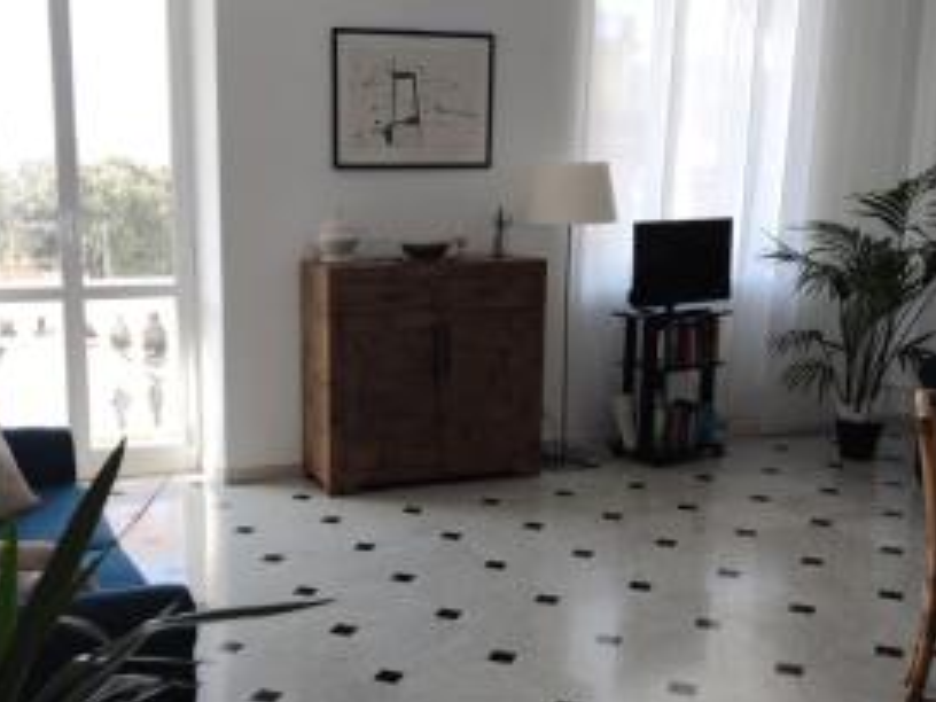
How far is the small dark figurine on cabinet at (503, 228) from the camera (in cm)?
570.3
